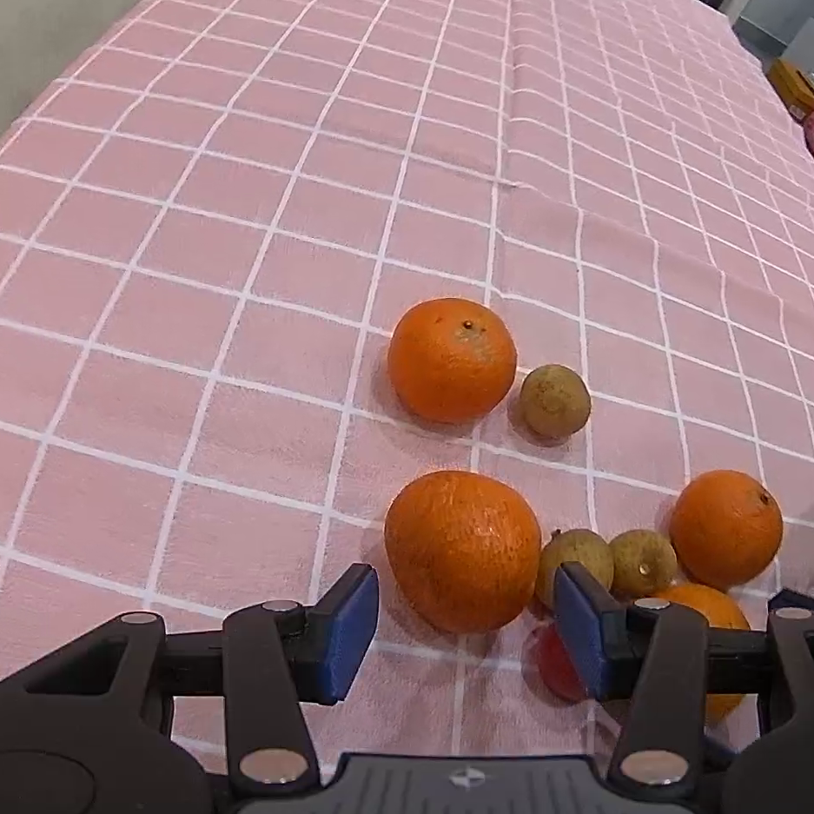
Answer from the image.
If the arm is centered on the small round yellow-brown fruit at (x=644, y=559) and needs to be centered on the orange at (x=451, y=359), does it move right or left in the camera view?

Left.

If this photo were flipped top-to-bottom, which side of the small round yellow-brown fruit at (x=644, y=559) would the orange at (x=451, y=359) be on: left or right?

Left.

